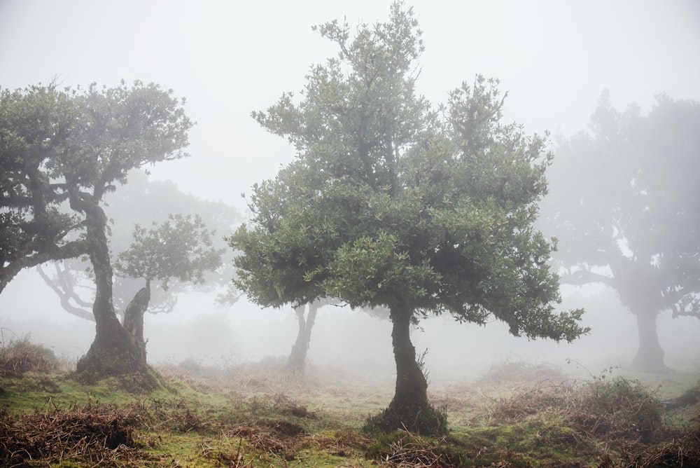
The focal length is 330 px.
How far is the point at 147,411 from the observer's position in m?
9.54

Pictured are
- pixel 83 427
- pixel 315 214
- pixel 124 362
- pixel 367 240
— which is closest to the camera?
pixel 83 427

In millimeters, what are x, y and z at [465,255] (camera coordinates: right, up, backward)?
(3967, -731, -11312)

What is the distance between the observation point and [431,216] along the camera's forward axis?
38.6ft

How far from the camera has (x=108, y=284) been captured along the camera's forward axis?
58.0 feet

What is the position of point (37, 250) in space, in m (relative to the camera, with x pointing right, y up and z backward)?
(-14.81, -0.78, -15.65)

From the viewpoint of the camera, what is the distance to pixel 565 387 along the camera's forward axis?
14984 millimetres

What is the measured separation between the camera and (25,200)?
626 inches

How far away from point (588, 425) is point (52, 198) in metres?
25.9

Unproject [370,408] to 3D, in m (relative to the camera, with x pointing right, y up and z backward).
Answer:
(1.11, -9.39, -17.77)

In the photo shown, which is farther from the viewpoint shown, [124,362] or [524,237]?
[124,362]

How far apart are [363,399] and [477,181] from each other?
627 inches

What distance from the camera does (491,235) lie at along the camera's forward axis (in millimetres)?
10891

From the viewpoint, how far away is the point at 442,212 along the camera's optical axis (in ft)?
36.2

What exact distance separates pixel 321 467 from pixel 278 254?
645cm

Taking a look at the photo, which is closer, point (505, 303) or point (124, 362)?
point (505, 303)

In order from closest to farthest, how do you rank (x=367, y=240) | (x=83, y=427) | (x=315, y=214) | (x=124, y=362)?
(x=83, y=427) → (x=367, y=240) → (x=315, y=214) → (x=124, y=362)

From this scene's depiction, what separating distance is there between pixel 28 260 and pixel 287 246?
13.3 meters

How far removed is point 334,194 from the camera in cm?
1247

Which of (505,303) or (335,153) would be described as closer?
(505,303)

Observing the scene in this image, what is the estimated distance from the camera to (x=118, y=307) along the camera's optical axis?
38.7 metres

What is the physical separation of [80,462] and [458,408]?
50.4ft

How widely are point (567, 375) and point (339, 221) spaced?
2787cm
